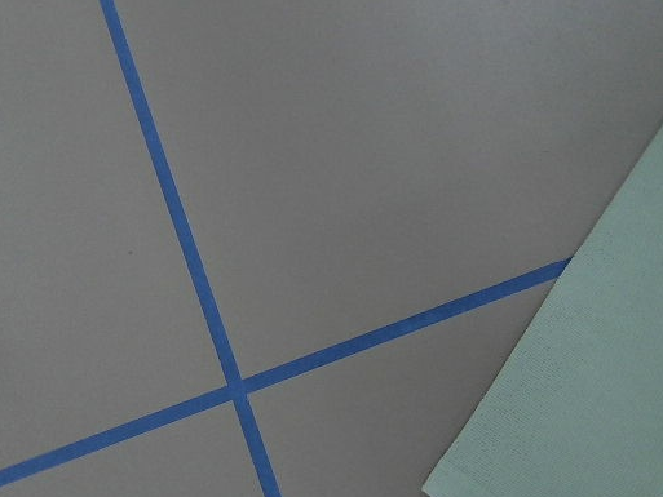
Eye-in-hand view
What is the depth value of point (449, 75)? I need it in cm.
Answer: 44.0
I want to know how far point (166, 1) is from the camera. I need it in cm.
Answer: 45.0
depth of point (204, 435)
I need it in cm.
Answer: 38.2
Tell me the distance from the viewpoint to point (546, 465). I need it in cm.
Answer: 38.2
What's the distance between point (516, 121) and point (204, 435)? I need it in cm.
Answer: 30.3
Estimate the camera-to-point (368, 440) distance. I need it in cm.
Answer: 38.4
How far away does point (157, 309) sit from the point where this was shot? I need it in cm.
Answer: 40.0
